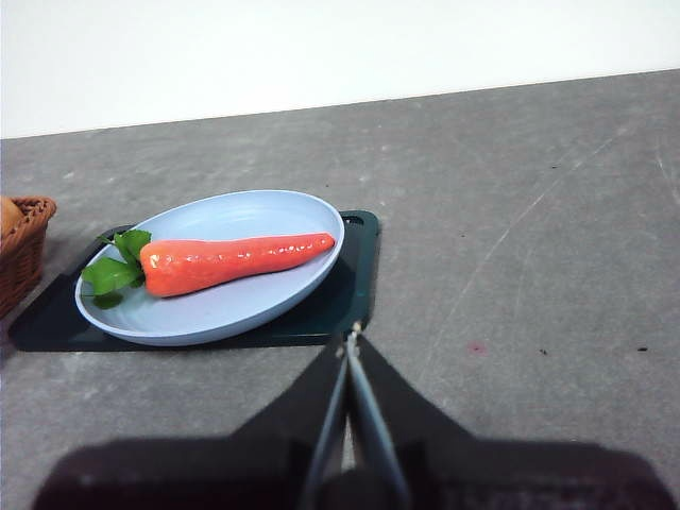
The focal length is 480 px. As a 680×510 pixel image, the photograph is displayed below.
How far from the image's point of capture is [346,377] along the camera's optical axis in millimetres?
109

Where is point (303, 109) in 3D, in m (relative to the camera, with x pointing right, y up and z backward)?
(-0.070, 0.223, -0.745)

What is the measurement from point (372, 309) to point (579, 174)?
0.833 feet

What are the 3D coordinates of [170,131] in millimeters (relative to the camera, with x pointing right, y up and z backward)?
(-276, 190, -747)

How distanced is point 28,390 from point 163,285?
10.4 cm

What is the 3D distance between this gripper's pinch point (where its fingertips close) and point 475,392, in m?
0.157

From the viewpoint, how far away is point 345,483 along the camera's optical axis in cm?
9.5

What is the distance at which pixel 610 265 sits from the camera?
330mm

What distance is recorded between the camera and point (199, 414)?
10.77 inches

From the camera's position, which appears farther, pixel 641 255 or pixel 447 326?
pixel 641 255

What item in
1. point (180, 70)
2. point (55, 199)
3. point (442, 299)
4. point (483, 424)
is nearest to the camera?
point (483, 424)

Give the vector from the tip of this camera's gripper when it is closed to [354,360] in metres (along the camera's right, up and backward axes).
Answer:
(0.000, 0.005, 0.013)

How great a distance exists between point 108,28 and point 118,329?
61.0cm

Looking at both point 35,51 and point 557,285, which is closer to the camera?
point 557,285

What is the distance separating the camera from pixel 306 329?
311 mm

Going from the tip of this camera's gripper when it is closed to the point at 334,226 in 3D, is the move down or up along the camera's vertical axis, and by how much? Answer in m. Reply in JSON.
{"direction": "up", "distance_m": 0.051}

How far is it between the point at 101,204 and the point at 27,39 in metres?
0.409

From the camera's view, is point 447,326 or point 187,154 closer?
point 447,326

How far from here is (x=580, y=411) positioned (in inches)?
9.43

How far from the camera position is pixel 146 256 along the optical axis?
339 mm

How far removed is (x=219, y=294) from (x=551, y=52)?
0.581 m

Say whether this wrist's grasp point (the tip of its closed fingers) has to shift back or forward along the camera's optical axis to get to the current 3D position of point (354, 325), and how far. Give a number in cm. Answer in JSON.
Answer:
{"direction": "forward", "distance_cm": 18.1}

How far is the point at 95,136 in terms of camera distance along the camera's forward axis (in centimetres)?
77.7

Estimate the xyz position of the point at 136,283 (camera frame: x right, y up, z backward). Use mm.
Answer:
(-152, -21, -346)

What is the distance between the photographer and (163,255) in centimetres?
33.8

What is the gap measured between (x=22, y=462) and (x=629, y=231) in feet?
1.381

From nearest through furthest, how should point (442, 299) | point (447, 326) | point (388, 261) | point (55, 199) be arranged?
point (447, 326), point (442, 299), point (388, 261), point (55, 199)
